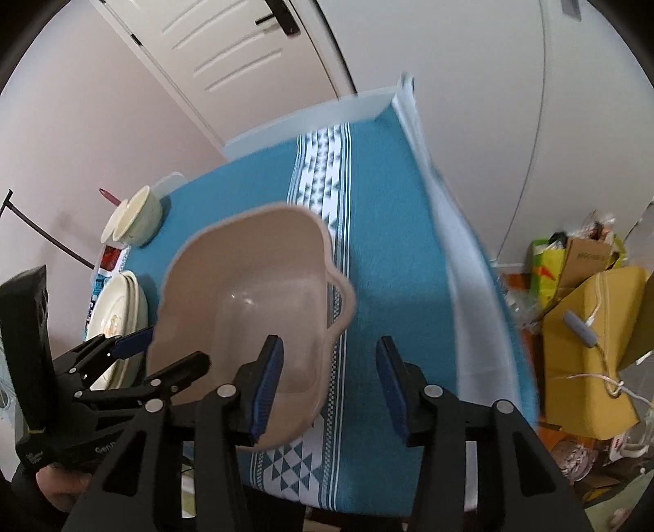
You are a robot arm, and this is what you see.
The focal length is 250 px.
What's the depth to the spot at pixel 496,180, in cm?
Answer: Roughly 49.3 centimeters from the viewpoint.
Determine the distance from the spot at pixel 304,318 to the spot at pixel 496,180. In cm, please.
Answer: They're about 60.7 centimeters apart.
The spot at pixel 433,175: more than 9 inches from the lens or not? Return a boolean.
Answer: False
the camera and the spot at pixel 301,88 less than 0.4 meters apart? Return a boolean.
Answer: False
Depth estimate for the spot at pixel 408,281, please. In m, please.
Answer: About 0.178 meters from the camera.
